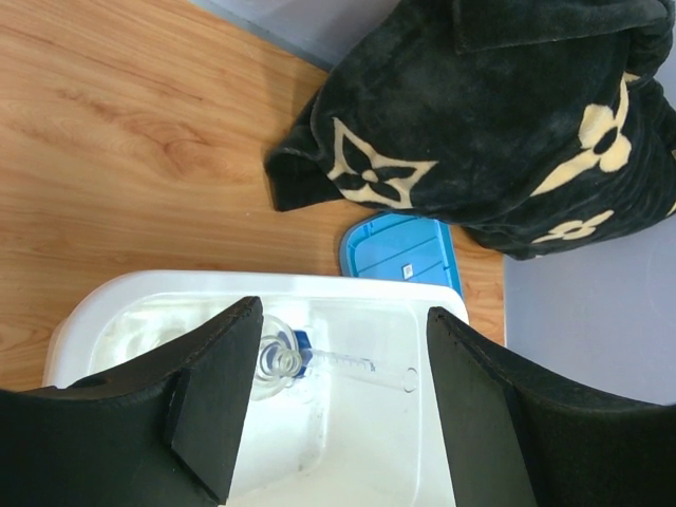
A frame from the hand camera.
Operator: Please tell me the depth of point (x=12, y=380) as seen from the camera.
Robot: 29 centimeters
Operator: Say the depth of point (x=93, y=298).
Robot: 18 centimeters
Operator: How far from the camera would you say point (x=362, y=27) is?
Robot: 49 centimeters
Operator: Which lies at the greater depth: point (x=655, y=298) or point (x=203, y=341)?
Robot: point (x=655, y=298)
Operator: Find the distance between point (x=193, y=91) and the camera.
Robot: 40 centimeters
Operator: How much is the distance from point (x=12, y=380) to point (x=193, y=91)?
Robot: 29 centimeters
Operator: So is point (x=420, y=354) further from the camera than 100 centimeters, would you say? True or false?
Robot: false
